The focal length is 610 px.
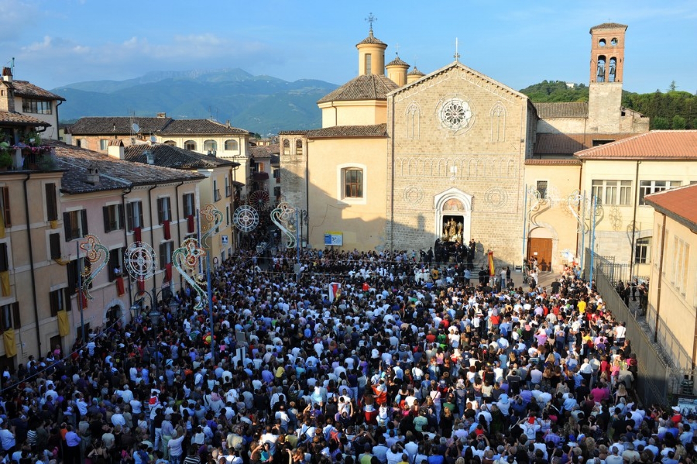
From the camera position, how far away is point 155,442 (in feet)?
41.9

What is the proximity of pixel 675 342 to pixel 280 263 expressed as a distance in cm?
1909

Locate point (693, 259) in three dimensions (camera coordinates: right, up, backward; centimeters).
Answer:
(960, -76, -1695)

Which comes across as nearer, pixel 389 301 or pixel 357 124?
pixel 389 301

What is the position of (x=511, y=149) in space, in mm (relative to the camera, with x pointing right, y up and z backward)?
(9432, 4737, -35219)

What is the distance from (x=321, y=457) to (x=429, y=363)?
6288 mm

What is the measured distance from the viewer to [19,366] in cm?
1814

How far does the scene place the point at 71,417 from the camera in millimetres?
13641

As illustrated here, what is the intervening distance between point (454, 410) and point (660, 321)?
1054 centimetres

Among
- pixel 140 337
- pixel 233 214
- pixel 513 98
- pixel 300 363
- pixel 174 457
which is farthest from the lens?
pixel 233 214

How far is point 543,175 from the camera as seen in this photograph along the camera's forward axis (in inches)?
1352

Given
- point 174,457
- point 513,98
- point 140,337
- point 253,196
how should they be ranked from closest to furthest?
point 174,457
point 140,337
point 513,98
point 253,196

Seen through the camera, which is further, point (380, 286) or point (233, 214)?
point (233, 214)

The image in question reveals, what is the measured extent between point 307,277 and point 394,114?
43.7ft

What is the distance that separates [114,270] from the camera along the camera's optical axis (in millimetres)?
24516

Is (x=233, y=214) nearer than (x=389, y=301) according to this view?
No

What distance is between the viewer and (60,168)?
20703 mm

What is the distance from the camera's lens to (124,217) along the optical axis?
25234 mm

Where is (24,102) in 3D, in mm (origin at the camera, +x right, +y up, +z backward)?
(-19923, 7930, -37500)

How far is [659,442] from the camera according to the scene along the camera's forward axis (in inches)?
439

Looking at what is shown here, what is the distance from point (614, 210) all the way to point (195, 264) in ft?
70.7

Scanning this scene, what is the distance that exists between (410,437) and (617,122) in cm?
4274

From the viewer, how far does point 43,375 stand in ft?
56.1
